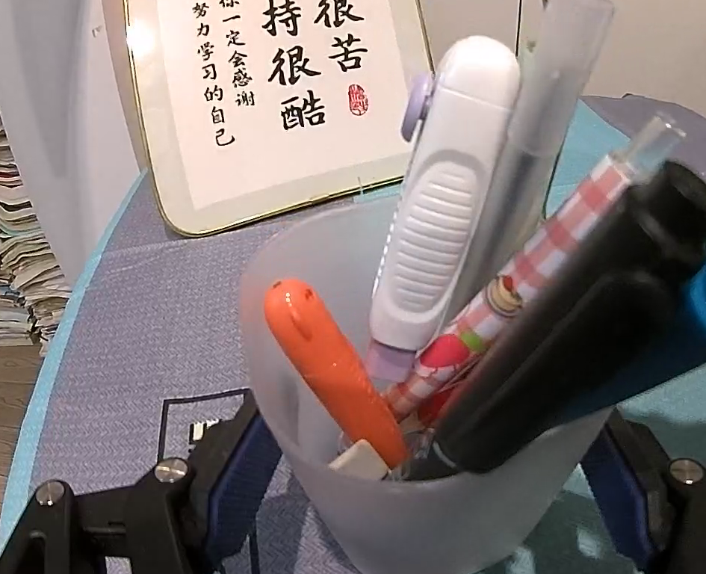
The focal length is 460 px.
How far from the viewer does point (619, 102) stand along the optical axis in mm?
416

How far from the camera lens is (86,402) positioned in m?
0.183

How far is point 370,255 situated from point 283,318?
3.6 centimetres

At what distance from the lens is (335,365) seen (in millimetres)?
98

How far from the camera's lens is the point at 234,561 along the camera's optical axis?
0.430 ft

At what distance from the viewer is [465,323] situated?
82 millimetres

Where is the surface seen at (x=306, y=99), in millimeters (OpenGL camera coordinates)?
(-32, 115, -269)

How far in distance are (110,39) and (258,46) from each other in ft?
1.215

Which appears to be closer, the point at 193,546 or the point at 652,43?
the point at 193,546

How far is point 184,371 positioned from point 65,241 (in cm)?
62.8

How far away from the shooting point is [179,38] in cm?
23.7

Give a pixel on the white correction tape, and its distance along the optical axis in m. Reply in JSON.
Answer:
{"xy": [448, 191], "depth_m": 0.079}

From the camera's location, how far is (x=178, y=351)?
0.206 metres

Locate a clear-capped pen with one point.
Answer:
[553, 87]

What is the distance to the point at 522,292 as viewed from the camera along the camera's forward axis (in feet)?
0.231

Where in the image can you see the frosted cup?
(426, 445)

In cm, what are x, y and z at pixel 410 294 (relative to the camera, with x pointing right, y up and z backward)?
(1.1, -0.2, -9.0)

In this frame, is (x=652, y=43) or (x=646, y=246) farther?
(x=652, y=43)

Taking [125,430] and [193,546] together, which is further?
[125,430]

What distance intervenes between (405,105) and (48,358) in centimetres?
26.7
